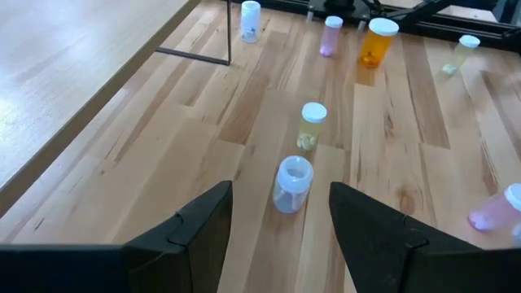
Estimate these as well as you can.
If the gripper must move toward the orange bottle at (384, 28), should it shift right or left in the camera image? right
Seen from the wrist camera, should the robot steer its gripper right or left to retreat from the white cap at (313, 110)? left
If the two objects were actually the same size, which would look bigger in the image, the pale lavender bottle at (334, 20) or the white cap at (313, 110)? the white cap
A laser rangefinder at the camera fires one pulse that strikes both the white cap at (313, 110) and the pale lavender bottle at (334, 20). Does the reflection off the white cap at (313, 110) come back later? no
